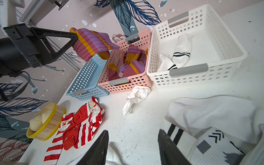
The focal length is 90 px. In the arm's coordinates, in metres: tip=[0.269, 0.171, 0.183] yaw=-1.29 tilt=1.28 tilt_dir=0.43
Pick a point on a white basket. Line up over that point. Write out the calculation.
White basket: pixel (185, 80)
Where the gripper would land: (166, 159)
Offset right in the picture ≈ 0.100 m
Offset up in the picture ≈ 0.158 m
Picture right, in the arm's axes = (cos(yaw), sin(yaw)) = (cos(-1.29), sin(-1.29)) = (0.277, -0.961)
Picture up, in the arm's axes = (-sin(yaw), cos(yaw)) = (0.961, 0.277)
Move = offset right × picture right + offset up × picture up = 0.100 × (0.277, -0.961) + 0.158 × (0.961, 0.277) = (0.180, -0.052) m
New position = tip + move = (0.269, 0.171) + (0.180, -0.052) = (0.449, 0.119) m
Distance to move = √(0.180² + (-0.052)²) = 0.187 m
Lined up before the move (within 0.02 m)? 0.187 ≥ 0.02, so no
